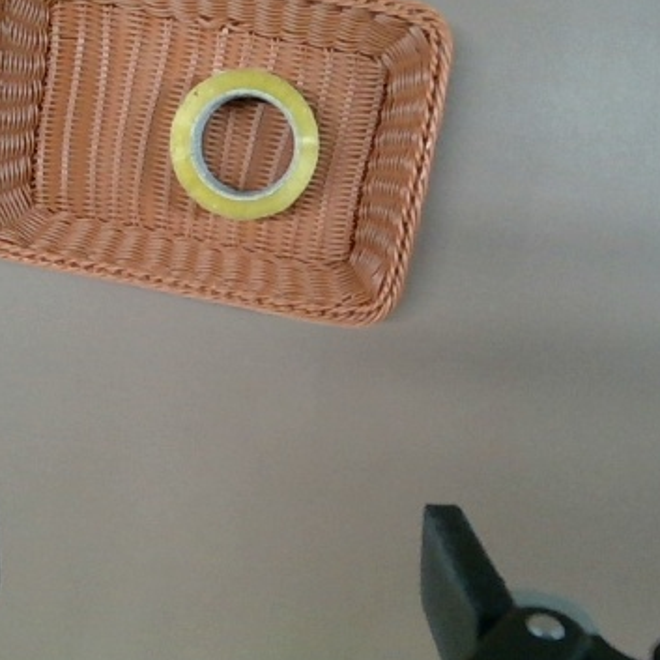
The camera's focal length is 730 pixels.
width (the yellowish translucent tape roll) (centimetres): 11.1
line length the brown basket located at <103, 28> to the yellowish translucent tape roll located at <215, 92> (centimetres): 11.9
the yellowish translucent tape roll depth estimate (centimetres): 53.7
